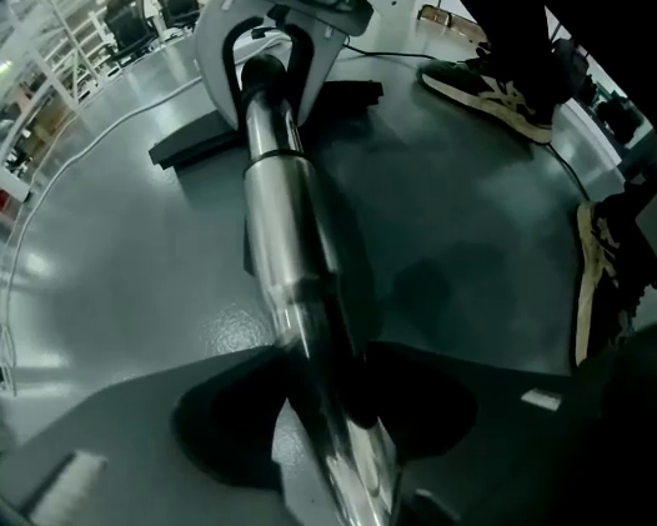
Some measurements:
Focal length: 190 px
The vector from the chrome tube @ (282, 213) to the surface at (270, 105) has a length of 9 cm.
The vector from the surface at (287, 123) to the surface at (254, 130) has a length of 3 cm.
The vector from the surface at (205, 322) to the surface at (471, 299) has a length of 22 cm.
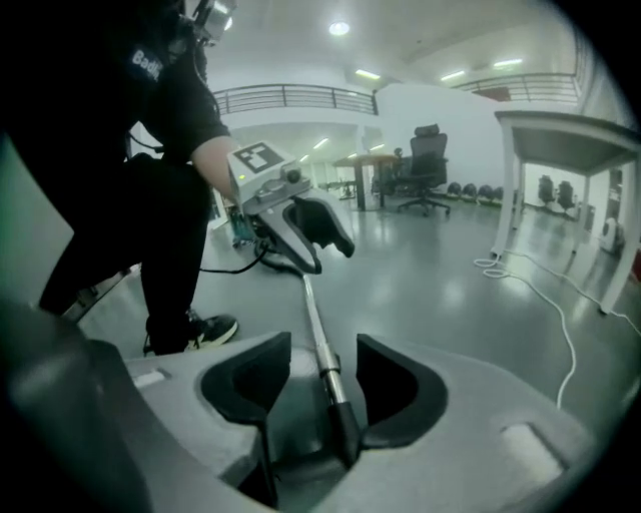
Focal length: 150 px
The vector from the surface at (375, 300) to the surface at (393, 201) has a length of 282 cm.
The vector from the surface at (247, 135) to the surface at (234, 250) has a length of 380 cm.
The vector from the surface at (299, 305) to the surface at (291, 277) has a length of 22 cm.
